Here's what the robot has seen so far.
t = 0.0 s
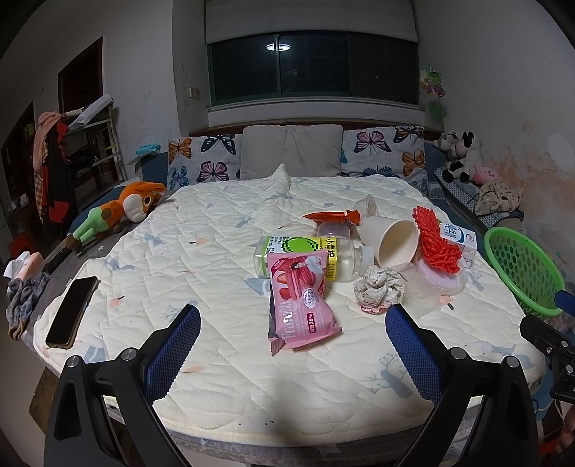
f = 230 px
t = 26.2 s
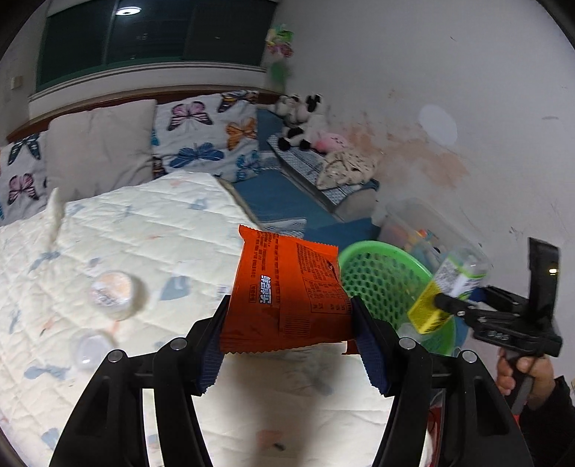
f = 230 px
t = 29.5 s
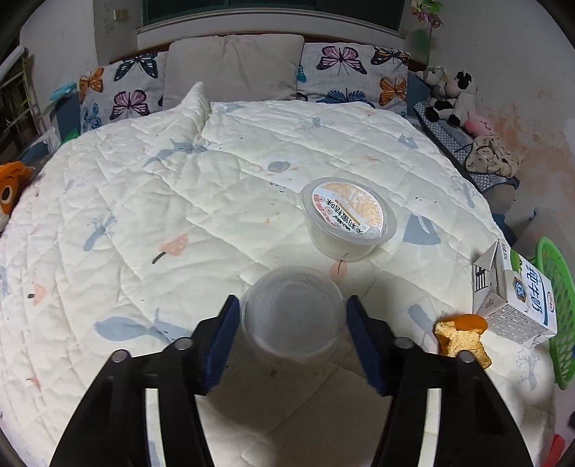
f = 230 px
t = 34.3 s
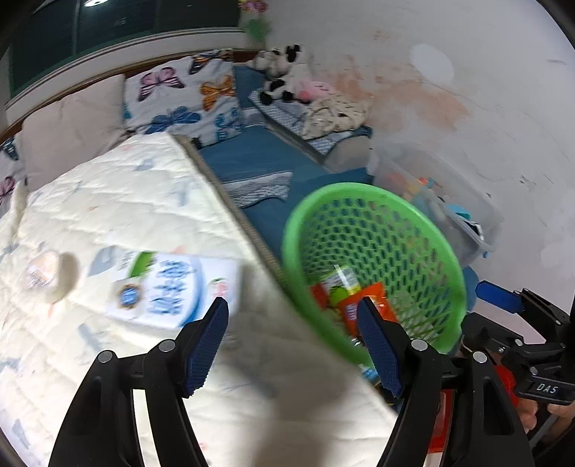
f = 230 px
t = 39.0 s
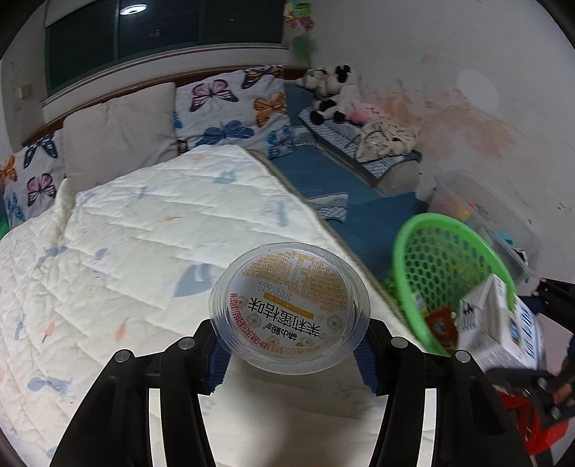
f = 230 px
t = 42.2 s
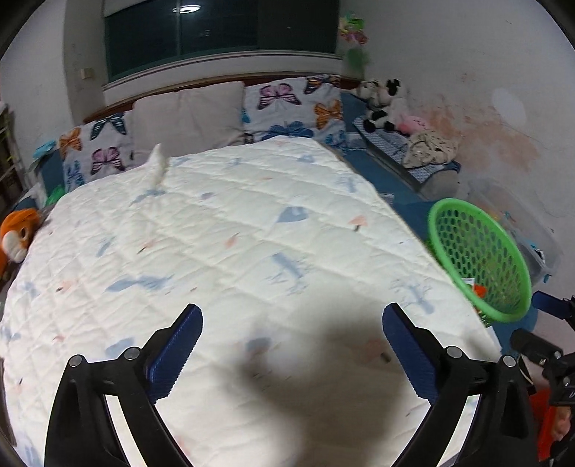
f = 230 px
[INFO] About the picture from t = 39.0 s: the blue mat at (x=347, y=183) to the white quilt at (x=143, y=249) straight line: 880 millimetres.
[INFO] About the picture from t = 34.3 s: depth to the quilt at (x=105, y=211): 246 millimetres.
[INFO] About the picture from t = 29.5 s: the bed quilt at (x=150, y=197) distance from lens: 183 millimetres.
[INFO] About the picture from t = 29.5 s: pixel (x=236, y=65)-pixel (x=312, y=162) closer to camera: Pixel (x=312, y=162).
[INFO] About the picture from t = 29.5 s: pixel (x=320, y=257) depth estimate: 164 millimetres.
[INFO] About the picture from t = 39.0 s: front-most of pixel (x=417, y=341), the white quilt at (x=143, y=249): Pixel (x=417, y=341).
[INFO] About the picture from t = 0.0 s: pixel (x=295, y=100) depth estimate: 1803 millimetres.
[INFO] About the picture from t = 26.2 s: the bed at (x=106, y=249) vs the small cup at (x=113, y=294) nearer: The small cup.
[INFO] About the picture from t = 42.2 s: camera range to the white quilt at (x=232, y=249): 280 millimetres.
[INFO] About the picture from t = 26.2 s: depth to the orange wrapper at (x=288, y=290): 112 millimetres.
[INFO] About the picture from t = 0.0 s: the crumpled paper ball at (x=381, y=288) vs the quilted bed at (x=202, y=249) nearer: The crumpled paper ball.
